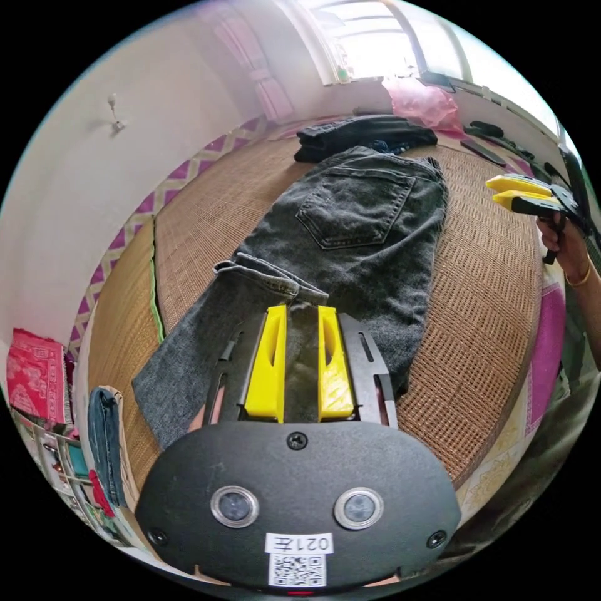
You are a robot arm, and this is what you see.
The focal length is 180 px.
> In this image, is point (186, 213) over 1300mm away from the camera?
No.
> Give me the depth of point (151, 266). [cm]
Its depth is about 66.7cm.
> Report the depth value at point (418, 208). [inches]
I'd say 12.0in.
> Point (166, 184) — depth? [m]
Roughly 1.459m from the viewpoint.
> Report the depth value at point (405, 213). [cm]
Roughly 31.1cm from the viewpoint.
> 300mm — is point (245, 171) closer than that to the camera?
No.
